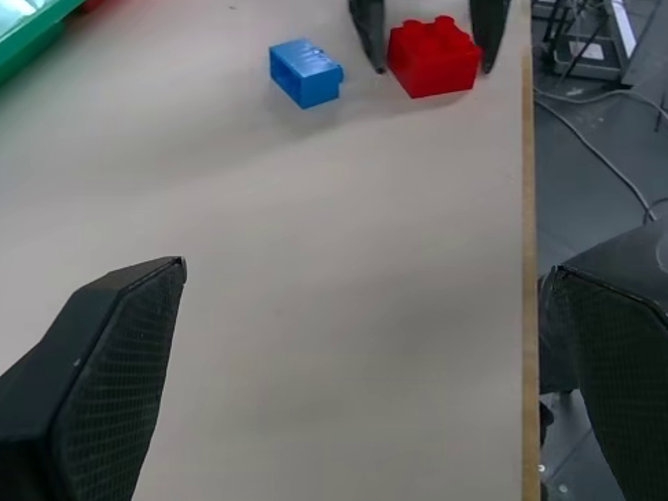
Query: Using pixel coordinates with the origin at the top-left corner, does the red block @ (433, 58) have a larger x value than the blue block @ (305, 72)?
Result: yes
Query: Camera's view: is rightward or leftward the way to push the blue block @ (305, 72) so it ends up touching the red block @ (433, 58)?
Result: rightward
